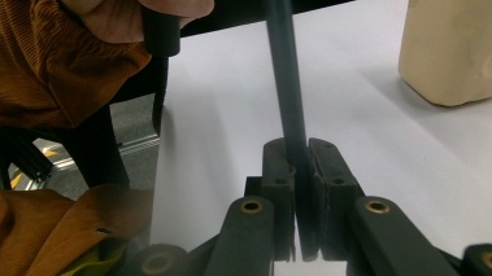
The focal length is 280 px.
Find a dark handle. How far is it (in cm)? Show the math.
Position in the image: (160, 23)
Endpoints: (143, 31), (178, 31)
Span in pixels = 178 - 143 = 35 px
Actual span ≈ 2.3 cm
Distance from the camera = focal length × actual span / span in pixels = 280 × 2.3 / 35 = 18.4 cm
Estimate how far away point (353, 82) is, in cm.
31.8
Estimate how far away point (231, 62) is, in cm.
40.3
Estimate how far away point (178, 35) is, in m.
0.195
